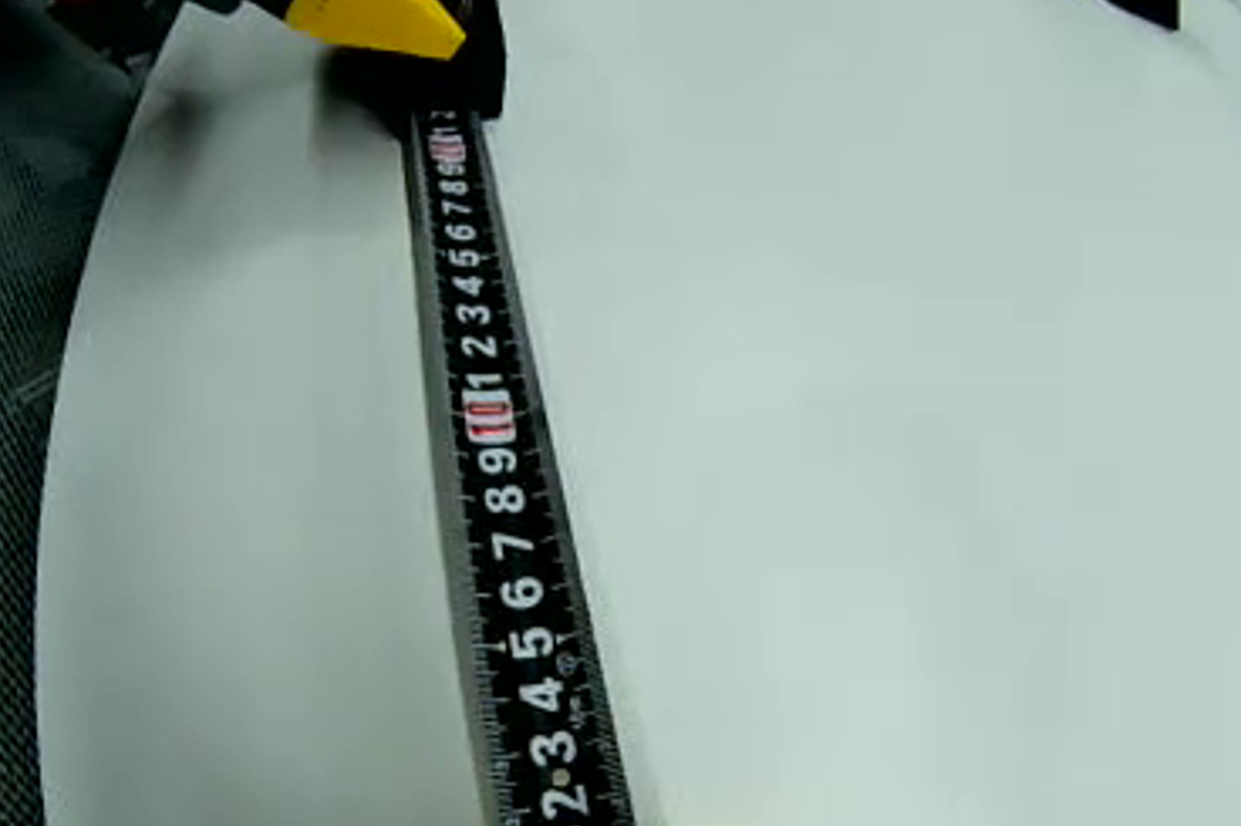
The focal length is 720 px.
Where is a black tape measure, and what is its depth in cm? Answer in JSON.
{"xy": [537, 706], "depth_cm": 11.6}
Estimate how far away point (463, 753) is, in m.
0.131
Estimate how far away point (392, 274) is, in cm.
17.4
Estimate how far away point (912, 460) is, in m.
0.149
